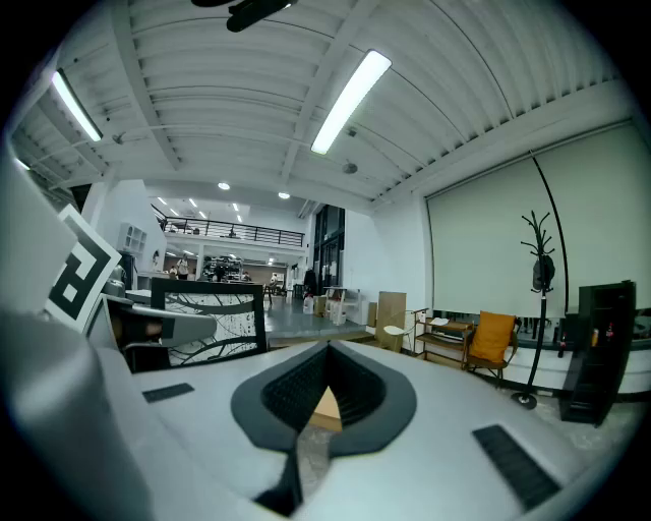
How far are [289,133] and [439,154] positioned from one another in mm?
2031

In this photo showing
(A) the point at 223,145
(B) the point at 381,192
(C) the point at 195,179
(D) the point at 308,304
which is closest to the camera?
(A) the point at 223,145

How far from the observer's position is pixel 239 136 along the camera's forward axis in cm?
146.1

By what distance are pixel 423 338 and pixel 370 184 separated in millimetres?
2575

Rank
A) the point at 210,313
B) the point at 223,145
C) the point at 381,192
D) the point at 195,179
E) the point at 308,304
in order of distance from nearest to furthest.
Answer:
the point at 210,313 → the point at 223,145 → the point at 195,179 → the point at 381,192 → the point at 308,304

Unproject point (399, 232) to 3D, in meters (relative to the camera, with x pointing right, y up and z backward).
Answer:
(1.224, 0.576, -2.514)

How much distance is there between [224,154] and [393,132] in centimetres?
232.6

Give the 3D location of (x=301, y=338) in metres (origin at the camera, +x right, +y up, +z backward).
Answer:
(-0.435, -1.157, -2.294)

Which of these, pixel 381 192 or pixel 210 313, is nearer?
pixel 210 313

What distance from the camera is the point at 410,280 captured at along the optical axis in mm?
2232

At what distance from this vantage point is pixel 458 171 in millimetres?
1534

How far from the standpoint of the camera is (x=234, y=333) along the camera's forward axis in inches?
6.51

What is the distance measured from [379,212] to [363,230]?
0.614 meters

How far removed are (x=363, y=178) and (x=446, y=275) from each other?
200.8 centimetres

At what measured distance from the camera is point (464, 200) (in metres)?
1.641

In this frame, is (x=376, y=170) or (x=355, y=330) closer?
(x=376, y=170)

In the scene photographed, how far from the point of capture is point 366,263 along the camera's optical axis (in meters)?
3.298

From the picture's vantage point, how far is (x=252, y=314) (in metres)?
0.197

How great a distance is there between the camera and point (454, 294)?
5.690 ft

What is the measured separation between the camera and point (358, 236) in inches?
143.96

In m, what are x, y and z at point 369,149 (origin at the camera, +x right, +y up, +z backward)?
(0.547, 1.565, -1.743)

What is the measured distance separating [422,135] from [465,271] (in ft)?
5.913
